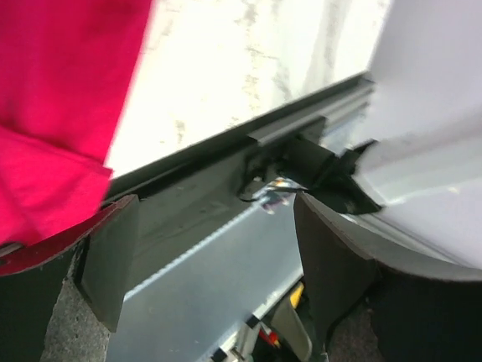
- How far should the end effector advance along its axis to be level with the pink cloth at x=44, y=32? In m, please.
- about 0.086 metres
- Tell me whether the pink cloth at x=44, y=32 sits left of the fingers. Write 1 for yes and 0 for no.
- 1
